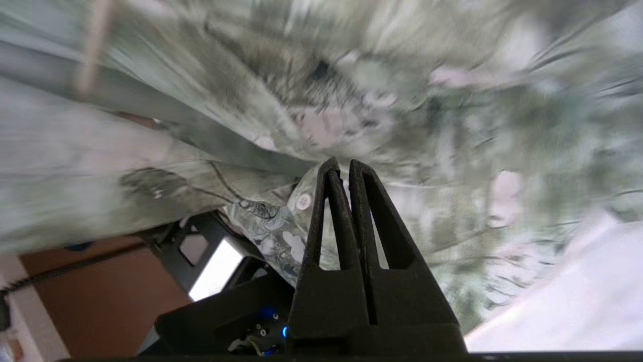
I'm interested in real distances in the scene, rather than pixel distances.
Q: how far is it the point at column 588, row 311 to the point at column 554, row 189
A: Best guess: 9.7 cm.
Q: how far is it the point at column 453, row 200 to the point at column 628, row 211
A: Best guess: 11.1 cm.
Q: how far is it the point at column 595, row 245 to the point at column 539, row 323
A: Best guess: 7.8 cm.
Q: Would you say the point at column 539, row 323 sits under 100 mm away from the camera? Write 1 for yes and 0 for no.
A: 0
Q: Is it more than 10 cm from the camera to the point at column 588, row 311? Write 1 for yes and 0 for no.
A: 1
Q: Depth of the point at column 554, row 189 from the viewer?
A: It's 24.0 cm away.
